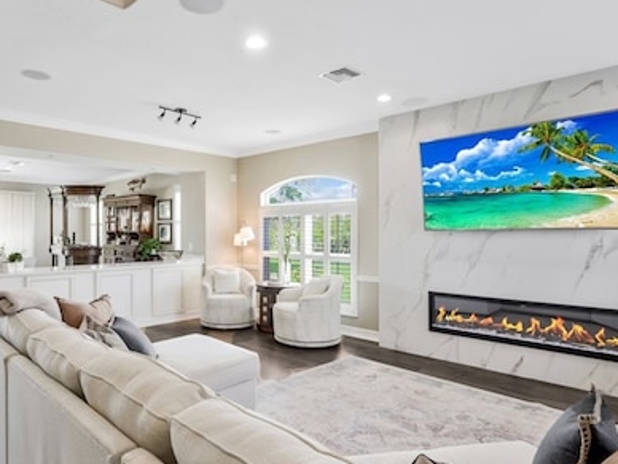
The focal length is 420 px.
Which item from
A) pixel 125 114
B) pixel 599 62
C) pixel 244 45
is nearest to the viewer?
pixel 244 45

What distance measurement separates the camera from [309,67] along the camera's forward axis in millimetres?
3586

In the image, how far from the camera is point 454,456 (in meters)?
1.69

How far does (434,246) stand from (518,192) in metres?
0.98

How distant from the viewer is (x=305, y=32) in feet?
9.69

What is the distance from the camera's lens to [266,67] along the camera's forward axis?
11.6ft

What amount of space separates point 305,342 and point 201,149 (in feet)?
11.3

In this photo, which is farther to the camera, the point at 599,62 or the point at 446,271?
the point at 446,271

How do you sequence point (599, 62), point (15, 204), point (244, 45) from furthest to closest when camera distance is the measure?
point (15, 204)
point (599, 62)
point (244, 45)

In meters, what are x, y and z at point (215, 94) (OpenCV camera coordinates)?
(-0.96, -1.37, 4.14)

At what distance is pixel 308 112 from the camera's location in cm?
490

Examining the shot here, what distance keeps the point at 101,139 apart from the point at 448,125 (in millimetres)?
4241

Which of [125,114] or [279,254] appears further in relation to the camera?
[279,254]

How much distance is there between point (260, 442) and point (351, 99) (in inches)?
161

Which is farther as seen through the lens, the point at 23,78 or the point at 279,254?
the point at 279,254

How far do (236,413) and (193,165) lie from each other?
5.89m

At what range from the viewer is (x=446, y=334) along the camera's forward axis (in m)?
4.74

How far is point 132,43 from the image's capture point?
294 centimetres

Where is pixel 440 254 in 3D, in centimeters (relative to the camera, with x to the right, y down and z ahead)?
(138, 25, 479)

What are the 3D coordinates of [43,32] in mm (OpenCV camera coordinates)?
(-1838, -1375, 2689)

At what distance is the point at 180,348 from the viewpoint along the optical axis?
293 cm

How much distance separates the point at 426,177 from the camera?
4.85 meters

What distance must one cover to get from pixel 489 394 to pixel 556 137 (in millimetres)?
2337
